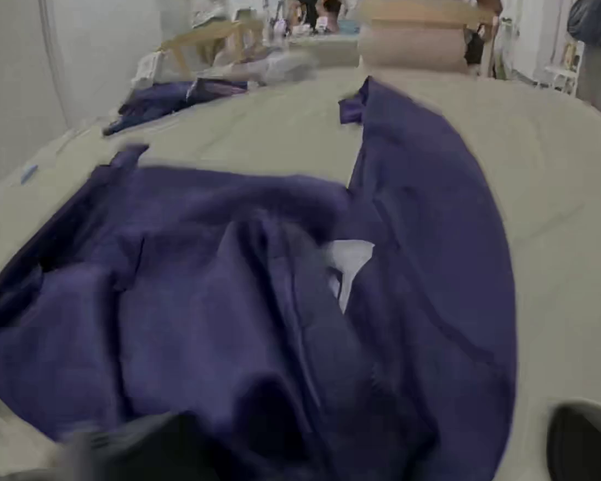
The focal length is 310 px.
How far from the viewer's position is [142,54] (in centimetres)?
230.9

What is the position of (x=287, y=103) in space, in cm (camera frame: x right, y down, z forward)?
(-3.9, -29.6, 64.7)

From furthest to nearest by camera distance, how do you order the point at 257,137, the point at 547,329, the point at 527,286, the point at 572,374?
1. the point at 257,137
2. the point at 527,286
3. the point at 547,329
4. the point at 572,374

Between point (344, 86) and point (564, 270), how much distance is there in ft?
2.25

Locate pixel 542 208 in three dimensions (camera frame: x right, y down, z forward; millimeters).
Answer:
(261, -39, 269)

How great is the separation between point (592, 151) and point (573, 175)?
0.16 m

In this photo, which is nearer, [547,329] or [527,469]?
[527,469]

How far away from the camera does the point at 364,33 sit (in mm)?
1042

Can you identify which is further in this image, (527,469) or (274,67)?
(274,67)

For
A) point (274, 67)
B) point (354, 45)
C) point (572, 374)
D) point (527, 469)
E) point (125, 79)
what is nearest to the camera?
point (527, 469)

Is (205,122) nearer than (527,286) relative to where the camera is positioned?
No

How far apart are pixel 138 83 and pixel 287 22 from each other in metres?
2.37

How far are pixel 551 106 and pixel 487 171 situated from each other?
1.728ft

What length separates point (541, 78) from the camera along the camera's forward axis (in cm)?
241.4

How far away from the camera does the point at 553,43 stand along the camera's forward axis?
2089 mm

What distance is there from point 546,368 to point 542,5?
381.1 centimetres

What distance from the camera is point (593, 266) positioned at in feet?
0.64

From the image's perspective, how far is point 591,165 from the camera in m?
0.33

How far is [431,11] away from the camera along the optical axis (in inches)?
32.08

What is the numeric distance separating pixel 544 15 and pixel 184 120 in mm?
3601

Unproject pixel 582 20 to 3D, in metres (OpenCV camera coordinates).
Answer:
(0.667, -0.602, 0.432)

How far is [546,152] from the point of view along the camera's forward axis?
36.9cm

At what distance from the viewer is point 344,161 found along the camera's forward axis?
39.4 centimetres
